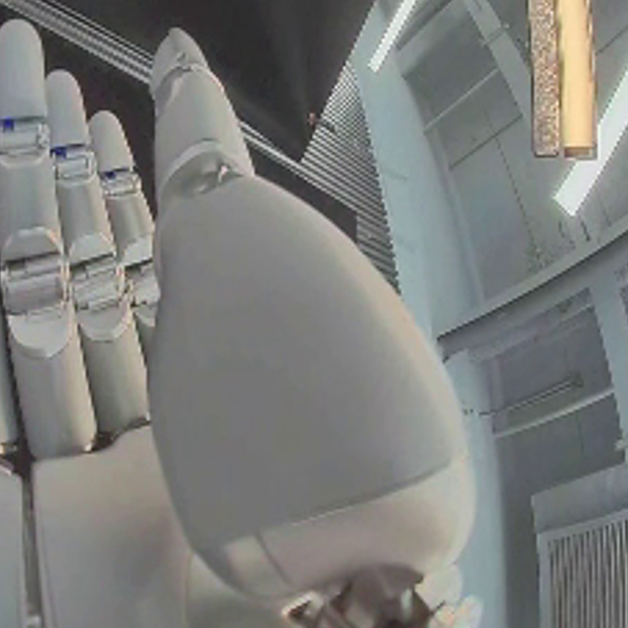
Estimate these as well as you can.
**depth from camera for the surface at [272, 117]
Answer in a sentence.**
In camera coordinates, the surface at [272, 117] has a depth of 1.28 metres.

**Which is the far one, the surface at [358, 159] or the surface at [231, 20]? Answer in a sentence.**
Seen from the camera, of the surface at [358, 159] and the surface at [231, 20] the further one is the surface at [358, 159].

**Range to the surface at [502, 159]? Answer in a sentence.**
The surface at [502, 159] has a depth from the camera of 2.60 metres.

